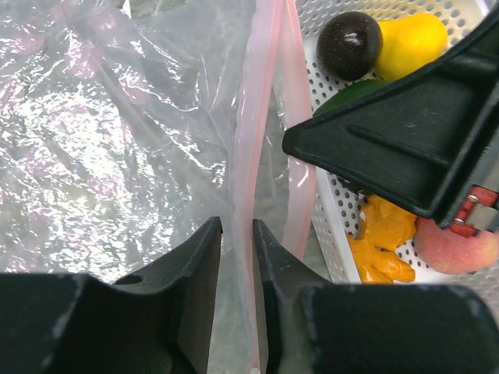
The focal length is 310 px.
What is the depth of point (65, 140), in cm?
27.3
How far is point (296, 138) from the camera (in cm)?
16.0
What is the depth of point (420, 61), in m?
0.309
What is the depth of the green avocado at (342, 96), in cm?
30.5
